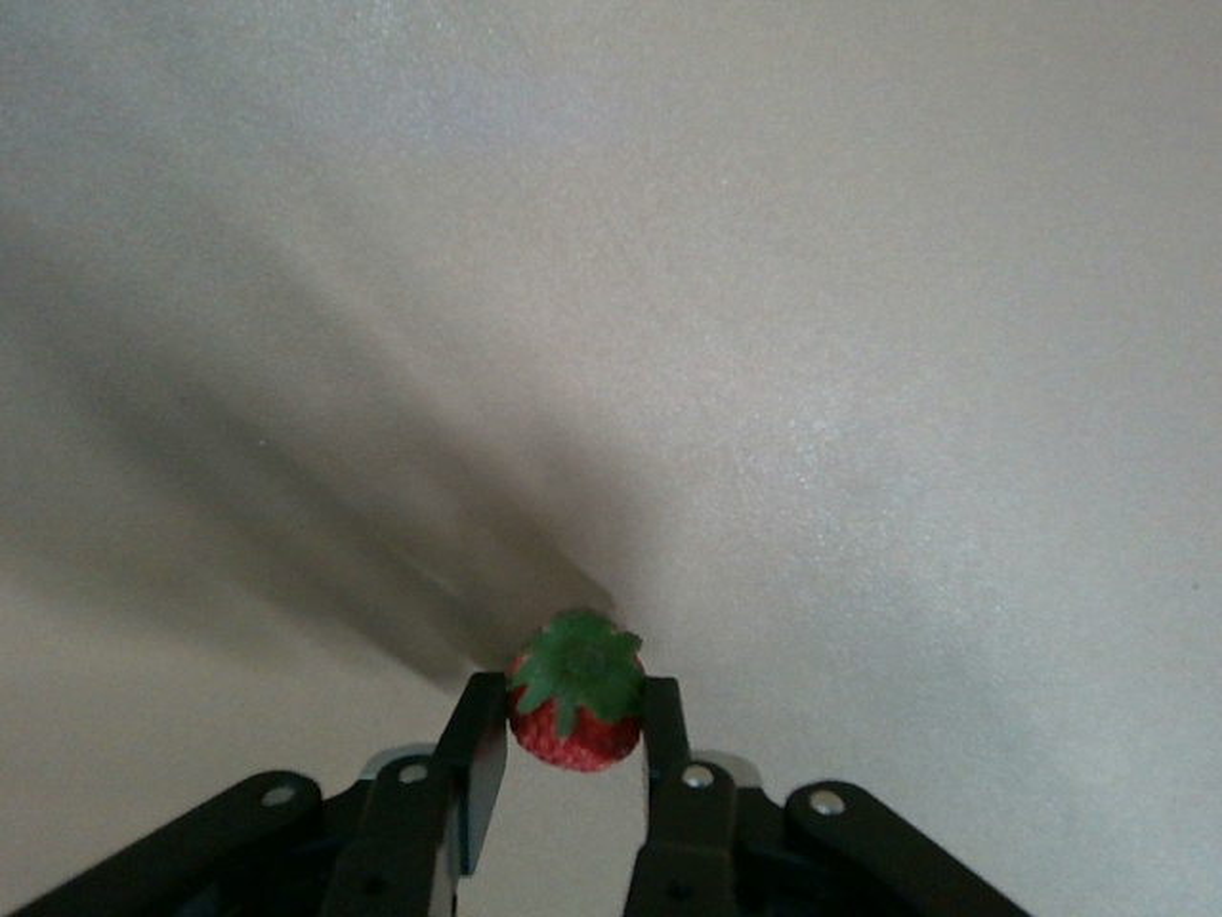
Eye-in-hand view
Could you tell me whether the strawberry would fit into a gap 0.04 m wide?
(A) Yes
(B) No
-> (A) Yes
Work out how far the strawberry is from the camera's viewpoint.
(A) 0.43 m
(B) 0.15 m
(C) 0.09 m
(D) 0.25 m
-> (B) 0.15 m
